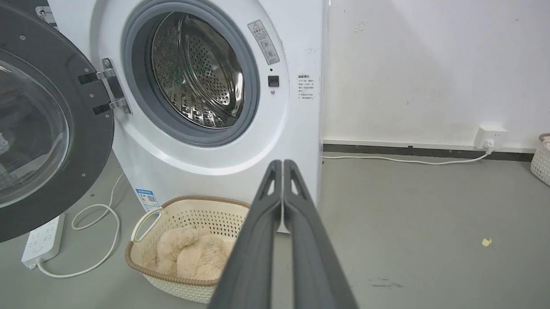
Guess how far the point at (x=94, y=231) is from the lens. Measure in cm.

77.2 centimetres

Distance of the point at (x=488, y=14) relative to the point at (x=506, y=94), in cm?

31.2 centimetres

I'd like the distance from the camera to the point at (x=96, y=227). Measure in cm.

78.5 centimetres

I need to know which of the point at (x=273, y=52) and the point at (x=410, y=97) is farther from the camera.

The point at (x=410, y=97)

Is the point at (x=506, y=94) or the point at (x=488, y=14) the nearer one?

The point at (x=488, y=14)

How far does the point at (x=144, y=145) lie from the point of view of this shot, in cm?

61.5 centimetres

